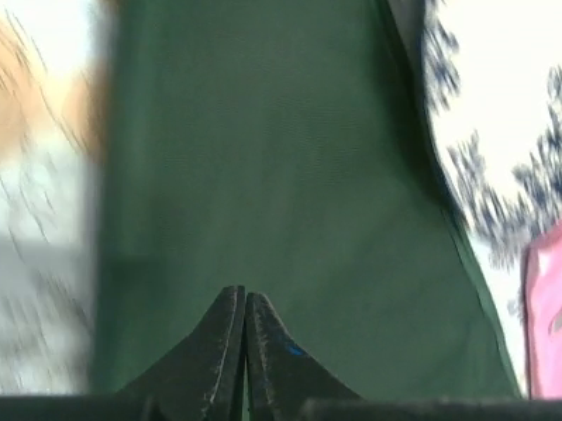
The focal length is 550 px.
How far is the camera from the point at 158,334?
17.8 cm

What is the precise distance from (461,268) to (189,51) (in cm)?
20.3

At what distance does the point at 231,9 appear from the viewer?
6.97 inches

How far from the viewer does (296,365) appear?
0.09m

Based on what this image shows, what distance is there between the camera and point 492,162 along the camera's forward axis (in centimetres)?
29.1

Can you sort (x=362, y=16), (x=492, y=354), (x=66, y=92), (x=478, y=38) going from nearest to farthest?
(x=66, y=92)
(x=362, y=16)
(x=478, y=38)
(x=492, y=354)

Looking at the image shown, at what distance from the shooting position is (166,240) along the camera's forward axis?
0.17m

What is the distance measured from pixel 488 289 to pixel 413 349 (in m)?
0.07

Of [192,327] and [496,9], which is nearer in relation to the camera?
[192,327]

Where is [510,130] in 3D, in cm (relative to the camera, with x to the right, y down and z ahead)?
(12.1, -4.2, 29.9)

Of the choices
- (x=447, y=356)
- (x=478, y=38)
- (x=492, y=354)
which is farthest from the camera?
(x=492, y=354)

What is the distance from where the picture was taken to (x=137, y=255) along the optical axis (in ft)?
0.55

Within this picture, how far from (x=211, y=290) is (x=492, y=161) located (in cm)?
17.4

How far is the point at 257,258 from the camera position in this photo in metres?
0.20

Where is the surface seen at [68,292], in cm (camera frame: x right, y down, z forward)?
(-6.1, 2.4, 15.5)

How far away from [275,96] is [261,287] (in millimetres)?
70

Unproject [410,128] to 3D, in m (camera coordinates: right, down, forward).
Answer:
(0.057, -0.036, 0.251)

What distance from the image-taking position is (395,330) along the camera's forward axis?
0.27 metres

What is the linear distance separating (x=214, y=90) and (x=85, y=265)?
0.223 feet

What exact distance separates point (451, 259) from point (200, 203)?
0.548 feet

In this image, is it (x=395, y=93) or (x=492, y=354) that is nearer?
(x=395, y=93)

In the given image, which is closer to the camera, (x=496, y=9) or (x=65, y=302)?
(x=65, y=302)

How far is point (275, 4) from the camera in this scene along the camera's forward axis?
0.618ft
